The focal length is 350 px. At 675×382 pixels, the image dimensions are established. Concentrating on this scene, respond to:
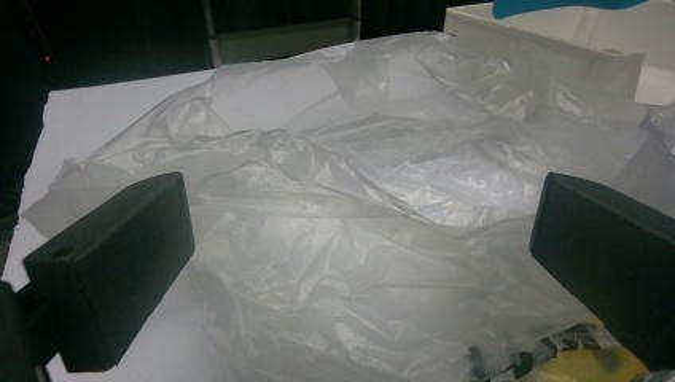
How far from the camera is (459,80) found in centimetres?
30.4

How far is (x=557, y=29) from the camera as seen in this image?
507mm

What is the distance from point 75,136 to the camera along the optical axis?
1.027 feet

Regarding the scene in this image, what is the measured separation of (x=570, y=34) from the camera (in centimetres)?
52.9

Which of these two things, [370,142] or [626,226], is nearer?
[626,226]

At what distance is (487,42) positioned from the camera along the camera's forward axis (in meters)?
0.357

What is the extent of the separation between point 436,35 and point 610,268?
0.927 ft

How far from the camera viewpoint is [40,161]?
281 mm

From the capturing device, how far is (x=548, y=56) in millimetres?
310

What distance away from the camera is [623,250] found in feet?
0.209

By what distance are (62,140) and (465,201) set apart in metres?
0.345

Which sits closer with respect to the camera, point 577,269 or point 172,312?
point 577,269

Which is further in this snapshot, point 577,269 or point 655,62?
point 655,62

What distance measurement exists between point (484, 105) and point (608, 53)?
0.099 m

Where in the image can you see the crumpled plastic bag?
[343,239]

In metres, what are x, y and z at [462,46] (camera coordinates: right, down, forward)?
(0.108, -0.125, 0.297)

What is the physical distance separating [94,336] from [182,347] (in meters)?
0.127

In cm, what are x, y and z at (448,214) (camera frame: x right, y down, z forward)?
(7.3, 1.5, 22.7)
